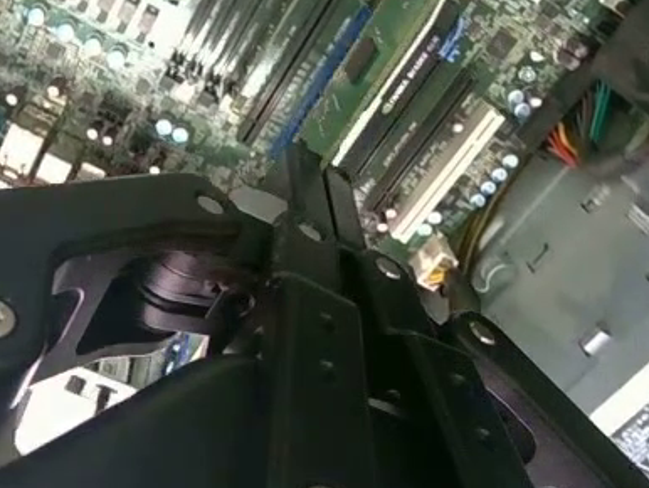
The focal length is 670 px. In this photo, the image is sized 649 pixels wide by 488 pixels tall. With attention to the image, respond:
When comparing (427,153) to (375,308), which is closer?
(375,308)

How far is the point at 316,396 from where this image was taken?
3.18 inches

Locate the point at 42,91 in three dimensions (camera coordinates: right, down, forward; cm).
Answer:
(-14.3, -7.7, 32.4)

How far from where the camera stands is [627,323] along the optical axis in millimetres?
274

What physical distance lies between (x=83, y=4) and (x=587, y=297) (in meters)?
0.26

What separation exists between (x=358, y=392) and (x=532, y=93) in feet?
0.96

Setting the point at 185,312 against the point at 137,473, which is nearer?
the point at 137,473

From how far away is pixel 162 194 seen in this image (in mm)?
110

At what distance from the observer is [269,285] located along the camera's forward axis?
0.10 meters

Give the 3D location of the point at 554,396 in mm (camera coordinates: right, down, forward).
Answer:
(39, 26, 118)

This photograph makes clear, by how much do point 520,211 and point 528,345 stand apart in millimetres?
80

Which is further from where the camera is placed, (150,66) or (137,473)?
(150,66)

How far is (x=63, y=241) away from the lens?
0.09 meters

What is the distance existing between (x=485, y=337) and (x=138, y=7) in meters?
0.25

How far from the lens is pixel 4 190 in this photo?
9.0cm

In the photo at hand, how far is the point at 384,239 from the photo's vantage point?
388 mm

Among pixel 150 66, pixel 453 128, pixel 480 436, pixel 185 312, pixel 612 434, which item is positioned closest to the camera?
pixel 480 436

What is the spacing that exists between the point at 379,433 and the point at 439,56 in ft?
0.89

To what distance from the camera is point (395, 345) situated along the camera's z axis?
4.22 inches

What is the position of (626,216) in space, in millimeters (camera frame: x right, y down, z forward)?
(129, -12, 299)

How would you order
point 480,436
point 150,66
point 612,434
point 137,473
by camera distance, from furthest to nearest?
point 150,66 > point 612,434 > point 480,436 > point 137,473

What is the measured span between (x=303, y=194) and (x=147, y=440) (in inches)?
3.29

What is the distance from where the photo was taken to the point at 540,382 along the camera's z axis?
0.393 ft
